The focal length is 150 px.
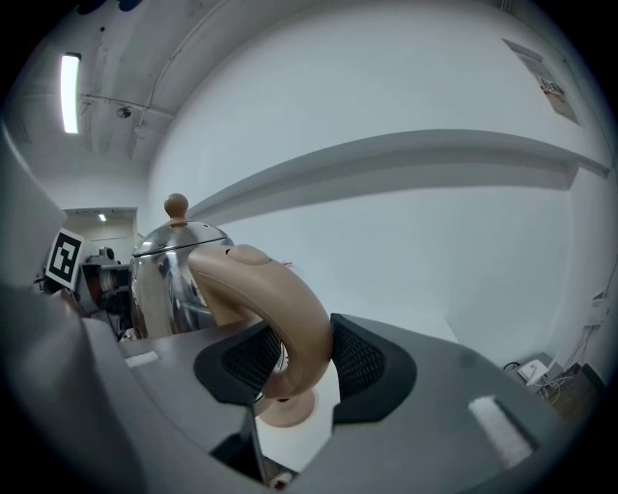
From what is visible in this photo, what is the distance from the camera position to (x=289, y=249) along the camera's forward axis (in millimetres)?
678

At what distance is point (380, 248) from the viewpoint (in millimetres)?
508

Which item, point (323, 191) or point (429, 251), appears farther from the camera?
point (323, 191)

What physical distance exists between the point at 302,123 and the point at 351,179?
26.5 cm

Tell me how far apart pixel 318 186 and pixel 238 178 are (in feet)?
1.099

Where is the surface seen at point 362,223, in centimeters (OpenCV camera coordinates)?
(19.7, -8.3, 52.4)

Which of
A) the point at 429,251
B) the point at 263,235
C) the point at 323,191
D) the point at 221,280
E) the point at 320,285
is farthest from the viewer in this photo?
the point at 263,235

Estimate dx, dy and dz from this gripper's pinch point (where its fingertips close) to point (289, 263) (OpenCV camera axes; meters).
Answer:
(-0.091, 0.035, 0.584)

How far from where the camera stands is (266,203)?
69.4 cm

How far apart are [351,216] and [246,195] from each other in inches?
22.61

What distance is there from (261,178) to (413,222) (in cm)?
63.9

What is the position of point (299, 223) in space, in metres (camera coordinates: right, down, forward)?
(-0.044, -0.098, 0.635)

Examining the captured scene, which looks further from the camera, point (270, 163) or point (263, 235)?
point (263, 235)

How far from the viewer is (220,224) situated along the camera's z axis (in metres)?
0.885

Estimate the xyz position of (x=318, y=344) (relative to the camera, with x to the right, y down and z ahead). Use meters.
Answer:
(0.006, 0.067, 0.087)

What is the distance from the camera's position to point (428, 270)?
442mm

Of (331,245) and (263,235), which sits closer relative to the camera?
(331,245)

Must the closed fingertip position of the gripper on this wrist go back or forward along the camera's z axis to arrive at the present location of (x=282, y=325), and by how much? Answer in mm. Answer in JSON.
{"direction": "back", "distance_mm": 25}

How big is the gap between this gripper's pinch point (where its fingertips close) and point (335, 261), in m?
0.498

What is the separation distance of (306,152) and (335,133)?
10.5cm

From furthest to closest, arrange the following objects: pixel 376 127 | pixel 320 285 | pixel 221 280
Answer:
1. pixel 320 285
2. pixel 376 127
3. pixel 221 280

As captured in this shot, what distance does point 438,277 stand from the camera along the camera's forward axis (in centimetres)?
42.7

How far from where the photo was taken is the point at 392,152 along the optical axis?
0.435 meters

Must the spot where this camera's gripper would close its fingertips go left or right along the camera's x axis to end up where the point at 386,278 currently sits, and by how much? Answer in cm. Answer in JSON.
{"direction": "right", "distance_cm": 30.1}

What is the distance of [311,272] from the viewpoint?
0.647 meters

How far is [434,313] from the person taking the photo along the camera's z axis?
1.459 ft

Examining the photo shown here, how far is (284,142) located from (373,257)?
1.716 feet
